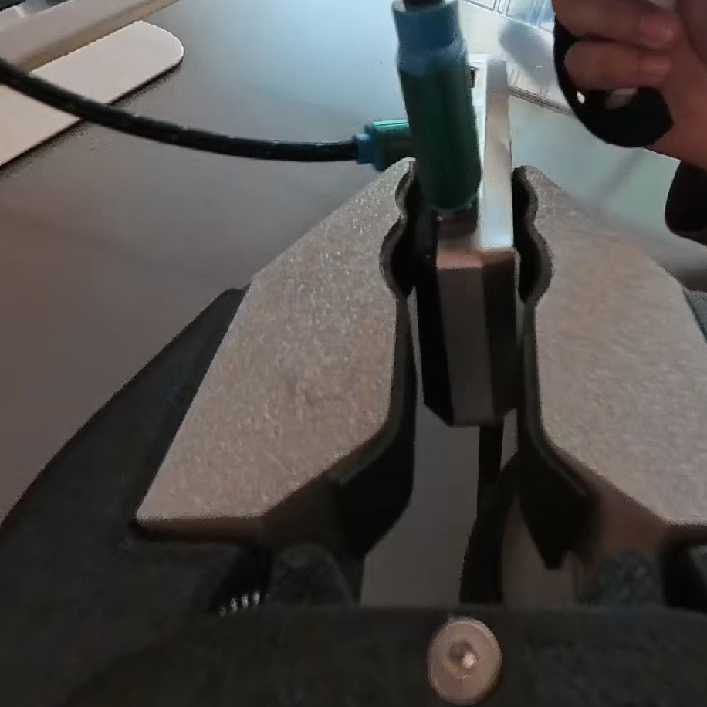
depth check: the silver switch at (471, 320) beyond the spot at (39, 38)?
No
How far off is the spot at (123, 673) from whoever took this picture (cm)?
6.0 cm
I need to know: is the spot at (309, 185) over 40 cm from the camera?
No
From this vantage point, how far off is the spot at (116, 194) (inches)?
11.5 in
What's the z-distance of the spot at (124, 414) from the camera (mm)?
84 mm
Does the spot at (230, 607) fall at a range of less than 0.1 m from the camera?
Yes
